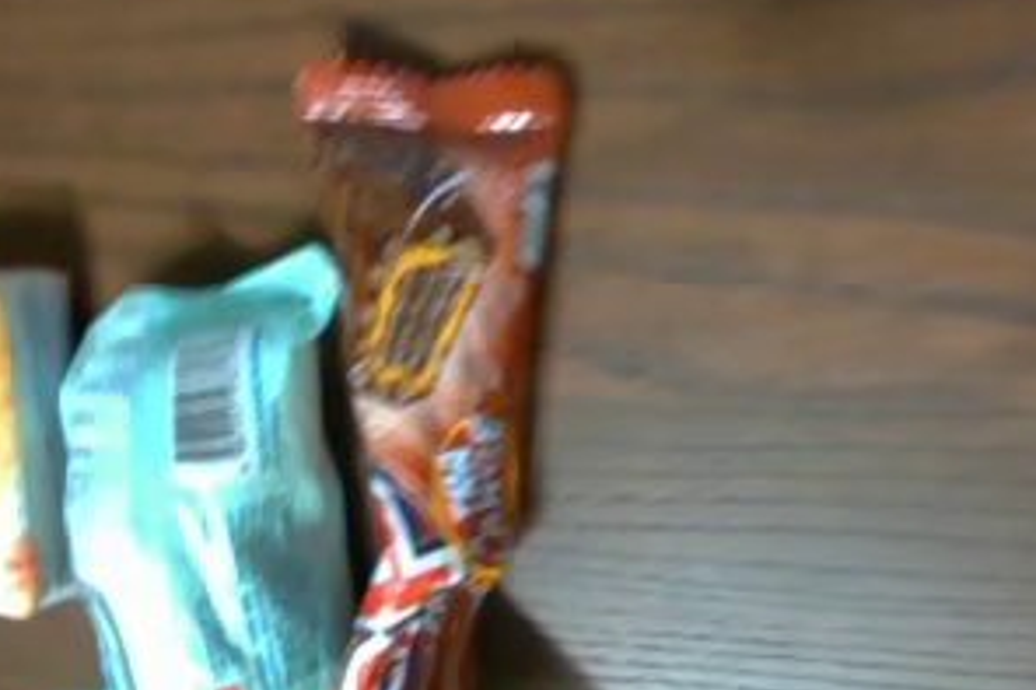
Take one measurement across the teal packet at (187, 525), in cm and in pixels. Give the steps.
Actual size ≈ 5.3 cm
Edges: (67, 514), (345, 541)
Size in the image = √((345 - 67)² + (541 - 514)²) = 279 px
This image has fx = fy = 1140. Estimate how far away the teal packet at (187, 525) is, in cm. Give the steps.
Depth = focal length · actual size / size in the image = 1140 · 5.3 / 279 = 21.7 cm
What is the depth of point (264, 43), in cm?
23.2
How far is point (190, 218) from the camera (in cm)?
24.6
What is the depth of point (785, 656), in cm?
21.8
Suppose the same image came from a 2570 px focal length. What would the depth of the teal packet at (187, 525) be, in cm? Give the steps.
Depth = focal length · actual size / size in the image = 2570 · 5.3 / 279 = 48.8 cm
